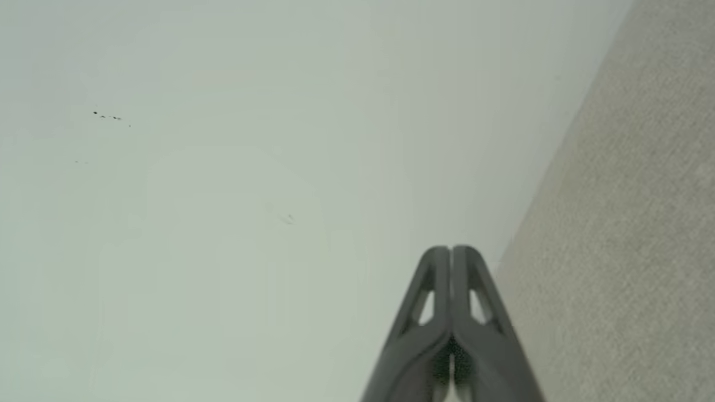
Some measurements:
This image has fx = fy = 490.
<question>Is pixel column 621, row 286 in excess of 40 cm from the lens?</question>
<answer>no</answer>
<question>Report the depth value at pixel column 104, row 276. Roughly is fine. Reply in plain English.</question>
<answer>About 86 cm from the camera.</answer>
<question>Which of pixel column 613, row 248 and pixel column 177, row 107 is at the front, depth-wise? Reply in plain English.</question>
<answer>Pixel column 613, row 248.</answer>
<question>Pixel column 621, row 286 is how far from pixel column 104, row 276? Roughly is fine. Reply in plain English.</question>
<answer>Estimated: 83 cm.</answer>
